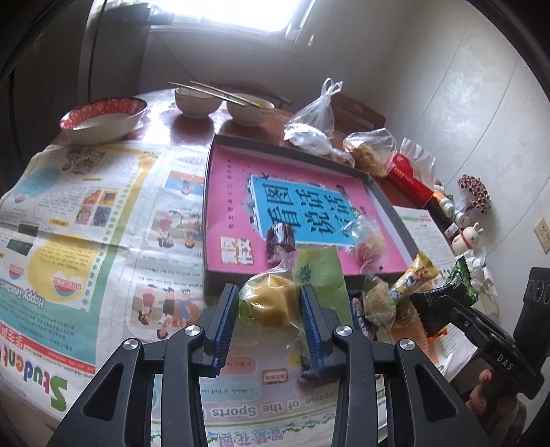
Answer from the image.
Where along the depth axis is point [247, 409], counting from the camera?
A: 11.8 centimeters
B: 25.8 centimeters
A
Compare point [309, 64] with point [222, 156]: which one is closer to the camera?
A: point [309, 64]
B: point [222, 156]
B
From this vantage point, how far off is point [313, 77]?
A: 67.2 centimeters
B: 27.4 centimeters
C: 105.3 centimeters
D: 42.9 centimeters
C
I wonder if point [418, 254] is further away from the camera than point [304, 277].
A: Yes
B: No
A
